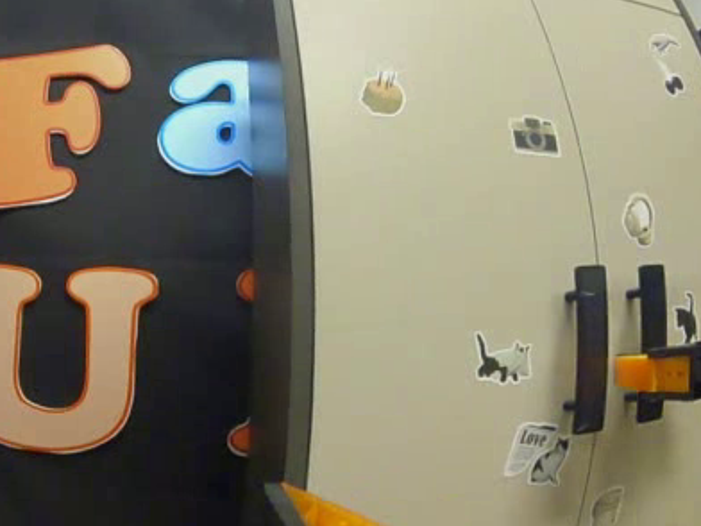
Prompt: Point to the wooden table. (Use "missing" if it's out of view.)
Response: missing

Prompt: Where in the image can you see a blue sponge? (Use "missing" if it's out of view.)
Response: missing

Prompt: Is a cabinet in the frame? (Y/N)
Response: Y

